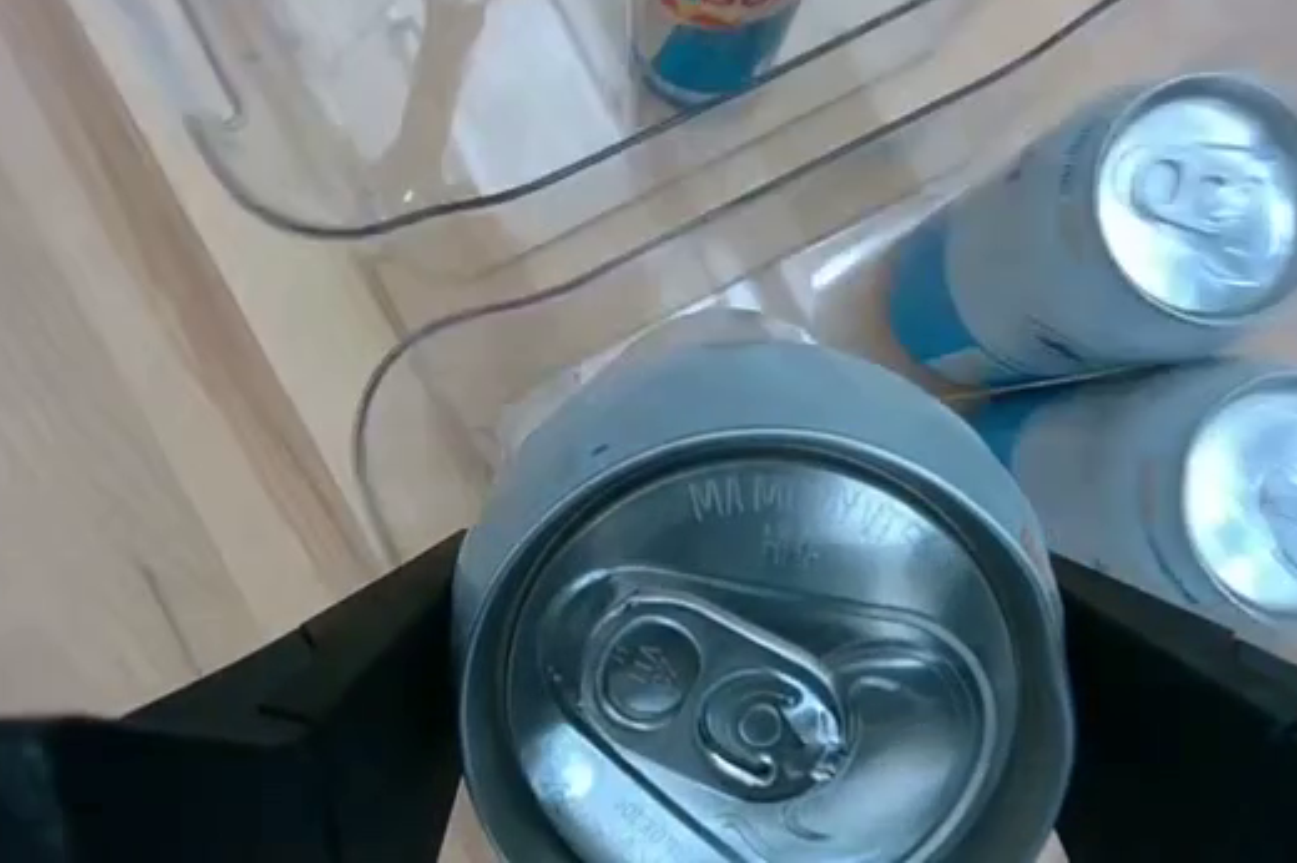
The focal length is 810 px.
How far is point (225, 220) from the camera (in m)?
0.28
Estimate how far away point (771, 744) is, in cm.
7.1
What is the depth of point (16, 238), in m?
0.28
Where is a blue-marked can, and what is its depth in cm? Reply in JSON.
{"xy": [1218, 480], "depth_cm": 17.4}
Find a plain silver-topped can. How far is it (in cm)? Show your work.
Location: (764, 664)
Edge pixels: (455, 587), (1056, 587)
Size in the image = 1056 − 455 = 601 px
True size ≈ 5.6 cm
Distance = focal length × true size / size in the image = 810 × 5.6 / 601 = 7.5 cm
